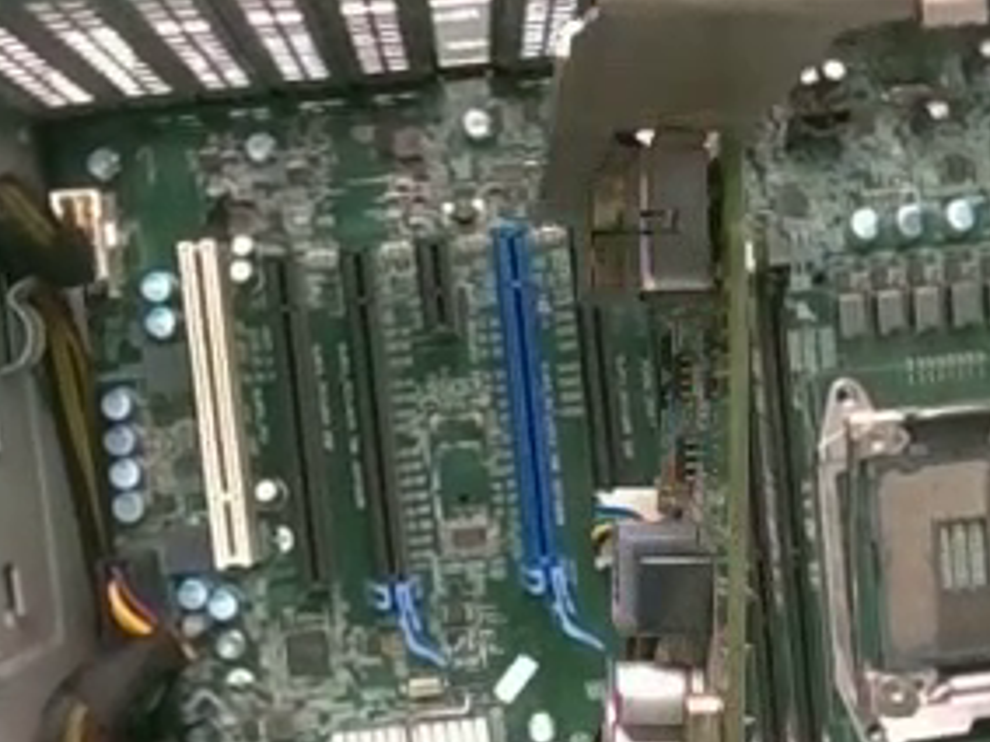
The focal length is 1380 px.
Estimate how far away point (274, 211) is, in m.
0.370
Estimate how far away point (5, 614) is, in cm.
31.3
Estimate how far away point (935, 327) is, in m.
0.377
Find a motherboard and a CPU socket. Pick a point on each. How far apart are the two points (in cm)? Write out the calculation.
Motherboard: at (390, 435), depth ~ 37.2 cm
CPU socket: at (956, 512), depth ~ 37.9 cm
Difference in the image plane ~ 15.7 cm
Depth difference = 37.9 - 37.2 = 0.7 cm
Straight-line distance = sqrt(difference in the image plane**2 + depth difference**2) = sqrt(15.7**2 + 0.7**2) = 15.7 cm
